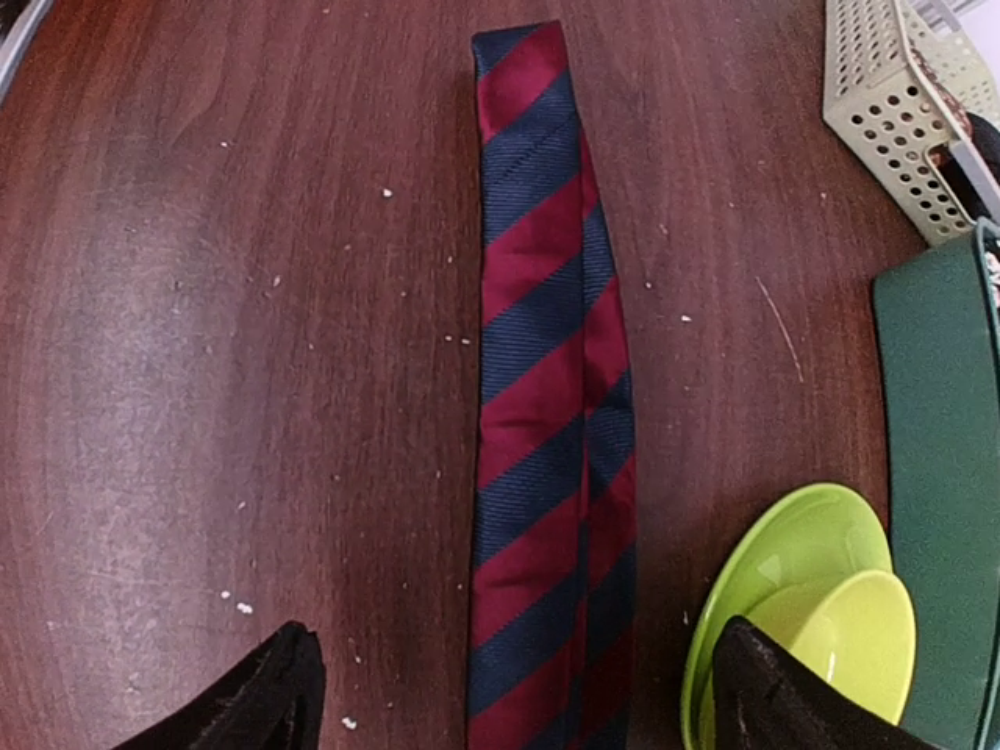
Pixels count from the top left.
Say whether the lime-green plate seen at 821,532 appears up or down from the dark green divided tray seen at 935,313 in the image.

Down

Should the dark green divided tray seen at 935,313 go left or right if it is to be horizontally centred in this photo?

Left

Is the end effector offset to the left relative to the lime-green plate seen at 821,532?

Yes

